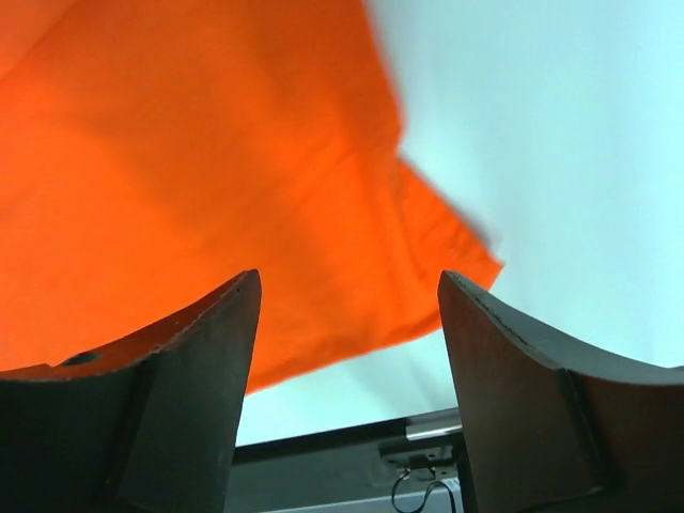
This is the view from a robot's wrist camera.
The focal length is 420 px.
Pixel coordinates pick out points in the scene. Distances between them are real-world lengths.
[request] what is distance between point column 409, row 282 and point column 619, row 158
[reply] 5.5 in
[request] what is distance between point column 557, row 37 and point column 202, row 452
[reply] 8.9 in
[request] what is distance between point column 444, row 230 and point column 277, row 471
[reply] 12.0 in
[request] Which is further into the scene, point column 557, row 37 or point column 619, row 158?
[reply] point column 619, row 158
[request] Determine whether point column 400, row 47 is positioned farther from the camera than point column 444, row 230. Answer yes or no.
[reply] no
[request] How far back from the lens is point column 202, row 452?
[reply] 3.8 in
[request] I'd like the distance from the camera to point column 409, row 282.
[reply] 10.5 in
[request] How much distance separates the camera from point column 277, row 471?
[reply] 15.7 in
